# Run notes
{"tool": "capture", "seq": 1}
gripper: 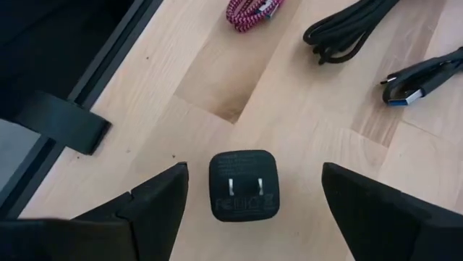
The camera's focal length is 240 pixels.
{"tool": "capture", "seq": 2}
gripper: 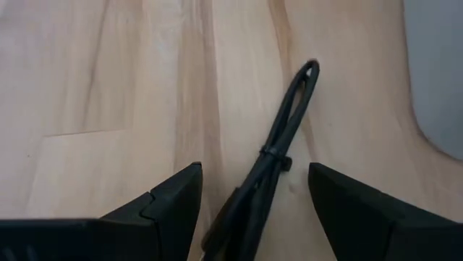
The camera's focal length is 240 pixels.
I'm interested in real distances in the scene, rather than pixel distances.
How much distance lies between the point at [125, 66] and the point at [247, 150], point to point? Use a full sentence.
The point at [125, 66] and the point at [247, 150] sit about 8.2 cm from each other.
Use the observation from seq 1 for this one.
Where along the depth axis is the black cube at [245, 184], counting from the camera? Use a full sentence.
From where the picture was taken, the black cube at [245, 184] is about 9.8 cm away.
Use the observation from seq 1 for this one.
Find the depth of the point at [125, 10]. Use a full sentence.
The distance from the camera to the point at [125, 10] is 17.3 cm.
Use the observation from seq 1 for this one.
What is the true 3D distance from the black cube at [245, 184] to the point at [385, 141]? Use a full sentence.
A string stretched from the black cube at [245, 184] to the point at [385, 141] would measure 10.3 cm.
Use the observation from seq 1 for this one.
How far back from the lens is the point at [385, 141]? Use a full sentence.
Looking through the camera, the point at [385, 141] is about 14.5 cm away.
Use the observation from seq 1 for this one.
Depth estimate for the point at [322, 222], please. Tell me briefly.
The point at [322, 222] sits 13.8 cm from the camera.
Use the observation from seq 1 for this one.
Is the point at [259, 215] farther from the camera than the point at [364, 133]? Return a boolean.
False
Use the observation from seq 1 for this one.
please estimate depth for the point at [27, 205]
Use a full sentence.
Relative to the camera, the point at [27, 205] sits at a depth of 14.5 cm.
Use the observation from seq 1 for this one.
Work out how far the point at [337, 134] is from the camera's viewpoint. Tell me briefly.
The point at [337, 134] is at a depth of 14.6 cm.
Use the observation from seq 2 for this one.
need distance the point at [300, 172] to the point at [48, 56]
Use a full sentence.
In the real scene, the point at [300, 172] and the point at [48, 56] are separated by 15.1 cm, point to point.
